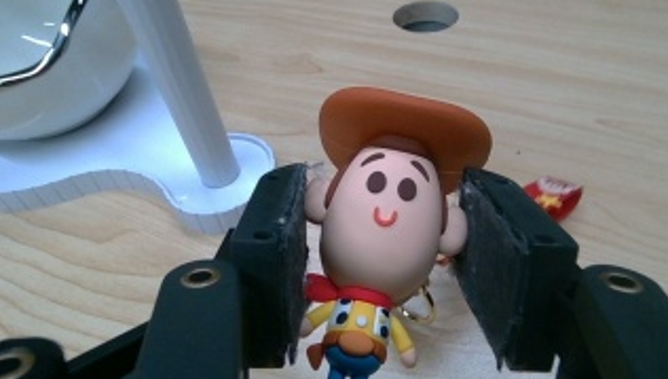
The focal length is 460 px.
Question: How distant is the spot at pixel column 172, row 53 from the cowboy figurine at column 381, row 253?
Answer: roughly 14.5 cm

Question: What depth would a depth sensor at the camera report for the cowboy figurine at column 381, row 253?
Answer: roughly 7.4 cm

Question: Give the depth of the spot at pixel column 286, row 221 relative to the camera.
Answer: roughly 8.0 cm

